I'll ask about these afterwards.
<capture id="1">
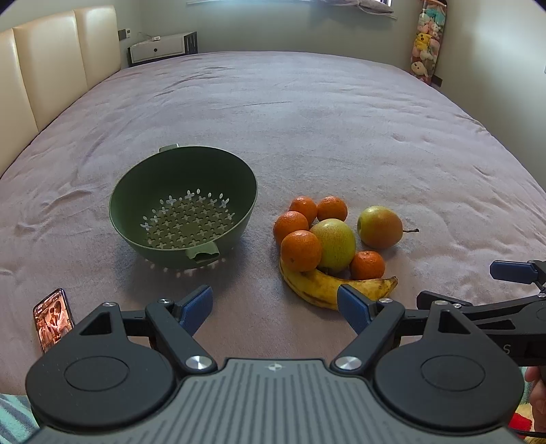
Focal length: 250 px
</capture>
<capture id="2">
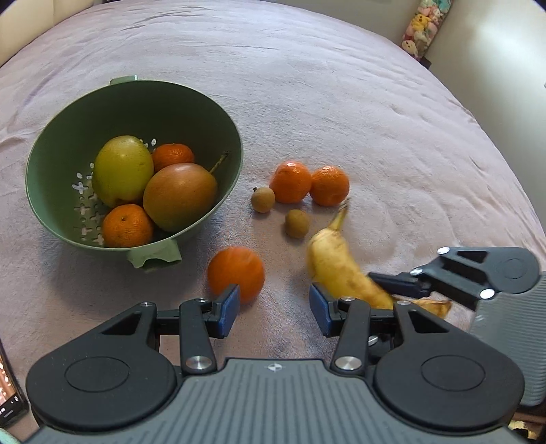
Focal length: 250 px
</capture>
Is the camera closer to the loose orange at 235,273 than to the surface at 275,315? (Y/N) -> Y
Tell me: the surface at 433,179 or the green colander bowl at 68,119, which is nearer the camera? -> the green colander bowl at 68,119
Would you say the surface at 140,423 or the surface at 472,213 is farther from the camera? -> the surface at 472,213
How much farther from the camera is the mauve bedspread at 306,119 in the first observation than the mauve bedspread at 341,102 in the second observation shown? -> 7.1 in
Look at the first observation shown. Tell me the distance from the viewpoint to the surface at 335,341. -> 10.4 in
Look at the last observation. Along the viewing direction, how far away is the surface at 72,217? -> 7.6 in
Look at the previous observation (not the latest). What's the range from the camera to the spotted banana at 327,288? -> 11.0 in
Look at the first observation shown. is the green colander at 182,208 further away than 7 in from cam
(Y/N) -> Y
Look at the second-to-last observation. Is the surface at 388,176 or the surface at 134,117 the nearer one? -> the surface at 388,176
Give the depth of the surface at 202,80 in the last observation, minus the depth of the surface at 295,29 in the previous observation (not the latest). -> -53.2 in
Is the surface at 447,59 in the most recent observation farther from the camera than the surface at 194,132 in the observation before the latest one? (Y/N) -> Y
